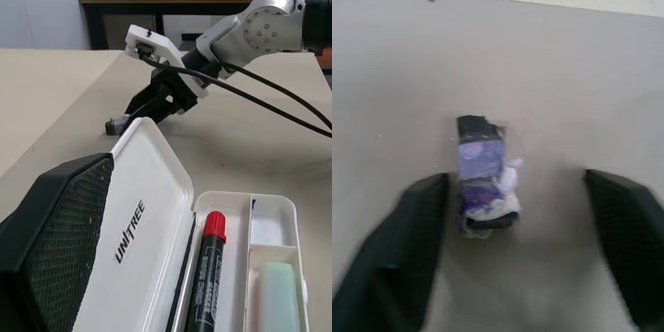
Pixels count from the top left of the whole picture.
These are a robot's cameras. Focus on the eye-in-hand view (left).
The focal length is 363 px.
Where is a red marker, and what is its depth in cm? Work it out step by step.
Position in the image: (206, 281)
Edges: (193, 286), (217, 289)
Apparent size = sqrt((217 - 193)^2 + (289 - 286)^2) = 24 px
Real size ≈ 1.7 cm
Distance from the camera = focal length * real size / apparent size = 363 * 1.7 / 24 = 25.7 cm
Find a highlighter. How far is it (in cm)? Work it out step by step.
Position in the image: (283, 313)
Edges: (261, 312), (298, 312)
Apparent size = 298 - 261 = 37 px
Real size ≈ 2.4 cm
Distance from the camera = focal length * real size / apparent size = 363 * 2.4 / 37 = 23.5 cm
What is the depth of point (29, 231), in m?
0.061
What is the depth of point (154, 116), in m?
0.436
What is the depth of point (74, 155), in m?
0.415
